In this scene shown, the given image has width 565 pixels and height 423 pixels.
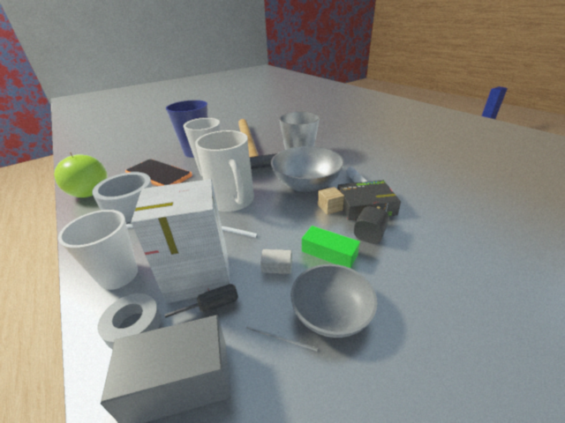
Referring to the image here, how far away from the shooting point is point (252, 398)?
10.55 inches

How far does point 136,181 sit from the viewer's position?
0.543 meters

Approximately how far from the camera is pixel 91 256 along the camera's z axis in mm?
333

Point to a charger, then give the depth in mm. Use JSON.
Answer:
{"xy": [371, 225], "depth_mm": 412}

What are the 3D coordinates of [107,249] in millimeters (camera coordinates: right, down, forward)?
(-203, 45, 338)

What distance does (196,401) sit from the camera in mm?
256

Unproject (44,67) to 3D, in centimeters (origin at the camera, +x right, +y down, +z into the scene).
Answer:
(-95.4, -57.9, 117.0)

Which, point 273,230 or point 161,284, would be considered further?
point 273,230

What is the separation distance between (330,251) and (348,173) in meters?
0.242

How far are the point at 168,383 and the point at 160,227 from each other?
139 millimetres

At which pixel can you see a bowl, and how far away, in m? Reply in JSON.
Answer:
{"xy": [334, 300], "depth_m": 0.346}

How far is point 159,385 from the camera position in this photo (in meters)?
0.230

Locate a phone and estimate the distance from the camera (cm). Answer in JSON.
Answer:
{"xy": [161, 173], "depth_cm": 62.0}

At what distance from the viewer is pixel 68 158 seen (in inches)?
21.03

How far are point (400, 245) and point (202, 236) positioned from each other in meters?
0.281

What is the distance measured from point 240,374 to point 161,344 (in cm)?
8.3

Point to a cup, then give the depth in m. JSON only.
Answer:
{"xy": [299, 131], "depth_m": 0.602}

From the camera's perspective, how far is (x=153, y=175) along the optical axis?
612 mm

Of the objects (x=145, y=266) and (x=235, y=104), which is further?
(x=235, y=104)

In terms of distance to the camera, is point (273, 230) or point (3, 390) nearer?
point (273, 230)

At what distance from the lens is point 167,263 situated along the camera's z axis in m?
0.321
